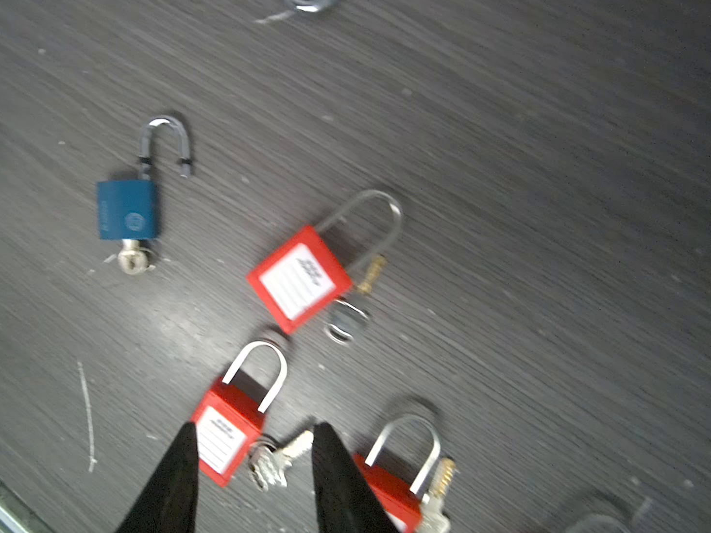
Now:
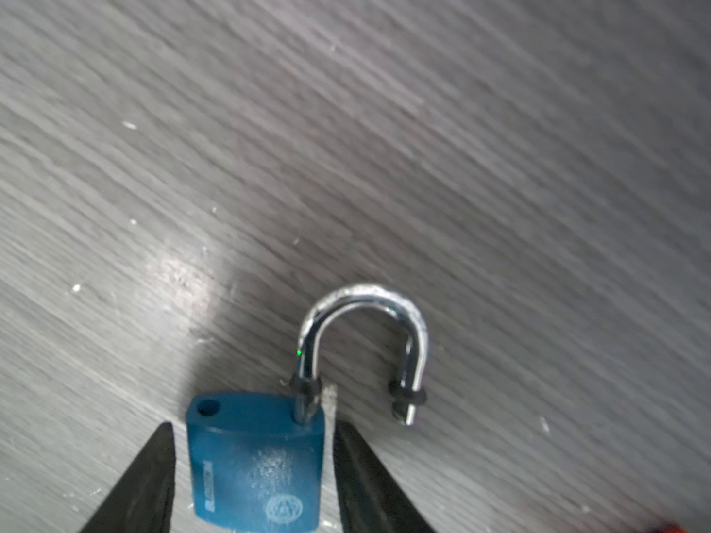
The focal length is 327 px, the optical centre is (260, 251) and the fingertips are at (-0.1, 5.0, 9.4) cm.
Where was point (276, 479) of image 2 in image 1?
[130, 201]
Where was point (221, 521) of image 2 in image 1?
[110, 235]
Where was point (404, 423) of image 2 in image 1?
[183, 175]
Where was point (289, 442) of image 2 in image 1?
[134, 182]
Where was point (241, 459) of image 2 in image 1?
[117, 193]
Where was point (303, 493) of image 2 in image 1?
[143, 212]
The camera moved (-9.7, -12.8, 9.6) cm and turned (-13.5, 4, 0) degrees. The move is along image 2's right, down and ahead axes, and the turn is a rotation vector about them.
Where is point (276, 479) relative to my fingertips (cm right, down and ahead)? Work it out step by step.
Same point in image 1: (130, 201)
Lens distortion: small
Corrected for the turn = (130, 201) rotated by (13.5, -4, 0) degrees = (93, 114)
Parallax in y = 114 - 479 = -365 px
Pixels from centre = 114 - 251 = -137 px
Depth = (focal length * move down - pixels from centre * move ahead) / parallax = (327 * (-12.8) - (-137) * 9.6) / (-365) = (-4185.6 - (-1315.2)) / (-365) = -2870.4 / (-365) = 7.9 cm
Right of the camera ≈ 0.4 cm
Down from the camera ≈ 5.1 cm
Offset = (right, down, depth) - fingertips = (0.4, 5.1, 7.9) - (-0.1, 5.0, 9.4) = (0.5, 0.1, -1.5) cm
Between the fingers? yes
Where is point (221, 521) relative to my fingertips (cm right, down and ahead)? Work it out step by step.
Same point in image 1: (110, 235)
Lens distortion: small
Corrected for the turn = (110, 235) rotated by (13.5, -4, 0) degrees = (74, 153)
Parallax in y = 153 - 521 = -368 px
Pixels from centre = 153 - 251 = -98 px
Depth = (focal length * move down - pixels from centre * move ahead) / parallax = (327 * (-12.8) - (-98) * 9.6) / (-368) = (-4185.6 - (-940.8)) / (-368) = -3244.8 / (-368) = 8.8 cm
Right of the camera ≈ -1.0 cm
Down from the camera ≈ 6.8 cm
Offset = (right, down, depth) - fingertips = (-1.0, 6.8, 8.8) - (-0.1, 5.0, 9.4) = (-0.9, 1.8, -0.6) cm
Between the fingers? maybe
